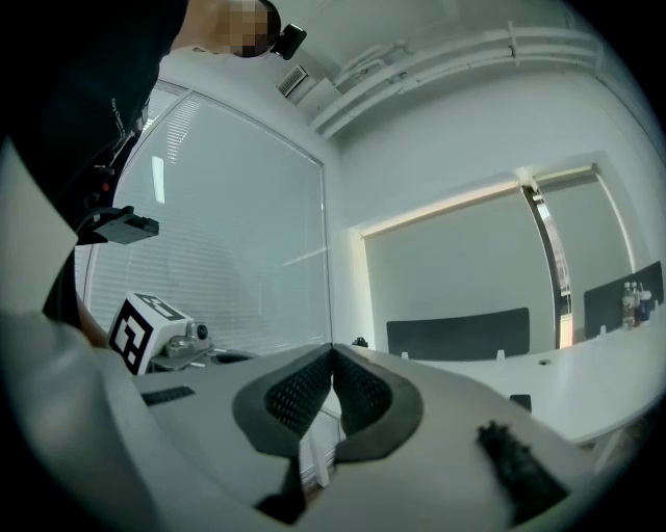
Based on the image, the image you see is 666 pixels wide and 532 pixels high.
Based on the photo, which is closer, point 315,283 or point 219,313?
point 219,313

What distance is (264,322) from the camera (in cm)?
68.4

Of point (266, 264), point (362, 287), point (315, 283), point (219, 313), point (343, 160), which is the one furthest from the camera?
point (343, 160)

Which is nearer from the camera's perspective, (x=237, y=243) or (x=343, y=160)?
(x=237, y=243)

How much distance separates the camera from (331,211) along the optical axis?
3.972 feet

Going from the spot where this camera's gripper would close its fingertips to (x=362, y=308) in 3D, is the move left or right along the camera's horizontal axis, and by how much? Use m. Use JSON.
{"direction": "right", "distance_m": 0.228}

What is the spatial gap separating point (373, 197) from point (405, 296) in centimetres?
81.8

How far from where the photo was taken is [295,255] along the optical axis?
897mm

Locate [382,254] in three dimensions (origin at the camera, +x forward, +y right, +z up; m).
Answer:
(1.246, 0.389, 0.093)

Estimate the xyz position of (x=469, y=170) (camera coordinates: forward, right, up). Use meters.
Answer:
(0.741, 0.880, 0.618)

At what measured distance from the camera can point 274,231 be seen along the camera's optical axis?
32.58 inches

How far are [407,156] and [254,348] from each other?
1.636m

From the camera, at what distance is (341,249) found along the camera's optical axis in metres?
1.191

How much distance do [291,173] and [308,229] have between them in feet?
1.467

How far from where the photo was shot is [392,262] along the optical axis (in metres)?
1.178

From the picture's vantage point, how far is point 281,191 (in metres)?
0.919

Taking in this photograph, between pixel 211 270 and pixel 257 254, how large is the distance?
0.758ft

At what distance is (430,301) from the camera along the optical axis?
96.0 centimetres

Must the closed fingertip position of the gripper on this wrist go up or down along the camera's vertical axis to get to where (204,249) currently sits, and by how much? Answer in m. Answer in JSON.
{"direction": "up", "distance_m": 0.120}

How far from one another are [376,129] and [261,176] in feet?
4.382

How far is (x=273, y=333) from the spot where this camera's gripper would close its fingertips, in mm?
717

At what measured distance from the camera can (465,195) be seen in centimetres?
85.5

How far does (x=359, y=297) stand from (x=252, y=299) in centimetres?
79.0

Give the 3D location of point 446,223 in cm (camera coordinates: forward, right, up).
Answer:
(94.5, 78.5, 29.2)

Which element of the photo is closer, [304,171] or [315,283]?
[315,283]

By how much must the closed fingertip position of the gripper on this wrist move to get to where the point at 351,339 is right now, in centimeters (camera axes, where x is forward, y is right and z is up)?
(93.9, 12.3, -46.9)

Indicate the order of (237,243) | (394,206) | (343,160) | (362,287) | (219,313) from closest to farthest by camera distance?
(219,313), (237,243), (394,206), (362,287), (343,160)
